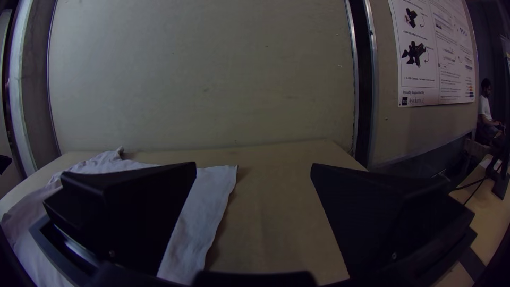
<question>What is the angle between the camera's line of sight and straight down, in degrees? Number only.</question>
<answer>69</answer>
